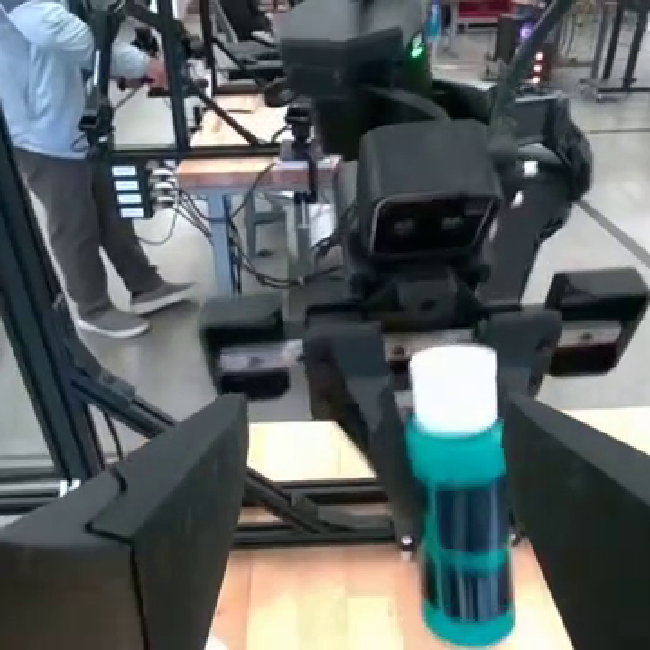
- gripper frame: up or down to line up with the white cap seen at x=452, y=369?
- down
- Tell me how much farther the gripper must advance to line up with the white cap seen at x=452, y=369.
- 2.8 in
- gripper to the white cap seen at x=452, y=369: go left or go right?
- right
